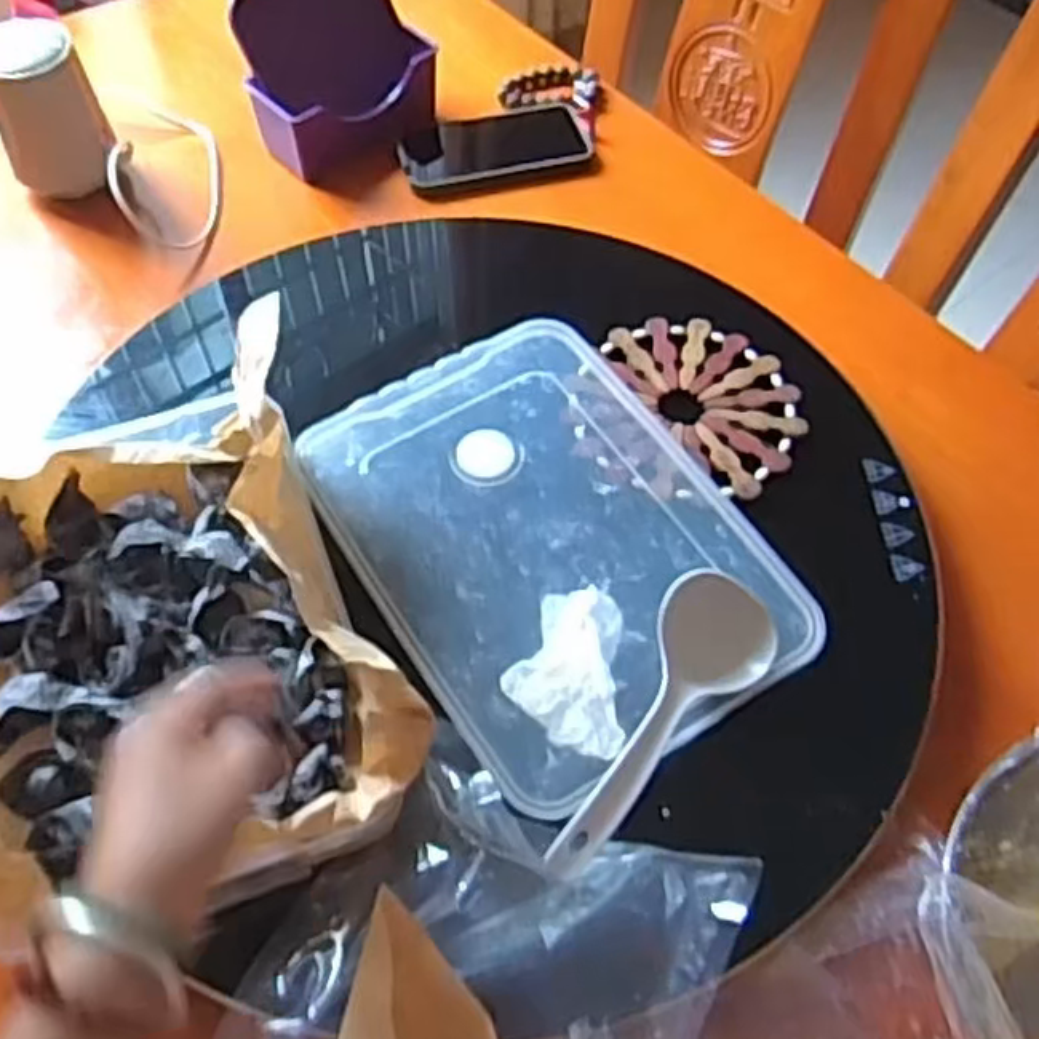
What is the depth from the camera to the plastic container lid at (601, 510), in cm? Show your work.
Opposite edges: (438, 359), (689, 742)
Real span across the view: about 30.8 cm
Span in pixels = sqrt((689 - 438)^2 + (742 - 359)^2) = 458 px
Focal length: about 1040 px
Distance = focal length * real span / span in pixels = 1040 * 30.8 / 458 = 69.9 cm
